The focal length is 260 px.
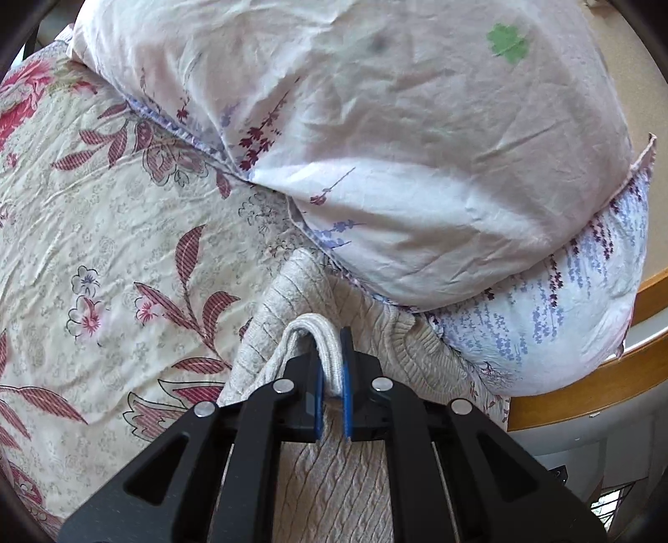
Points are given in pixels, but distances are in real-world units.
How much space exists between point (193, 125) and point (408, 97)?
0.460 feet

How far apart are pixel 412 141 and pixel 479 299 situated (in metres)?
0.213

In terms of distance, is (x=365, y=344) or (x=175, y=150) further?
(x=365, y=344)

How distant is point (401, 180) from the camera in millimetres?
138

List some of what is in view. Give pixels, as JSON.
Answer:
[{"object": "beige cable-knit sweater", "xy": [292, 292]}, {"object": "wooden headboard rail", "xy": [585, 388]}, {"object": "flowered bedspread", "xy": [105, 234]}]

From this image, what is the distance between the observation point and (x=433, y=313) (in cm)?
29.3

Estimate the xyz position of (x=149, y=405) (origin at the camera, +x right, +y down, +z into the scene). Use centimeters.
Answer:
(-10.0, 7.2, 9.9)

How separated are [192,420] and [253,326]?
0.086 meters

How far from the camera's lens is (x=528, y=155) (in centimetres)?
10.5

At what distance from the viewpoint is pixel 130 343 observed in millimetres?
103

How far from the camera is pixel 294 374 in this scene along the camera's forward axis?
9.1 cm

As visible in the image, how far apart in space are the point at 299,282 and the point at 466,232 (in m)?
0.115

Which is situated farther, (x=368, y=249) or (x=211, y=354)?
(x=368, y=249)

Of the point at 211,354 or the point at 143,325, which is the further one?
the point at 211,354

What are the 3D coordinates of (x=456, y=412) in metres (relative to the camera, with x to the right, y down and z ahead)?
(0.038, 0.043, 0.063)

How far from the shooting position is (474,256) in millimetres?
170

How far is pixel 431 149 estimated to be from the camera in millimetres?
121

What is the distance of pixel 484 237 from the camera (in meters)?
0.153
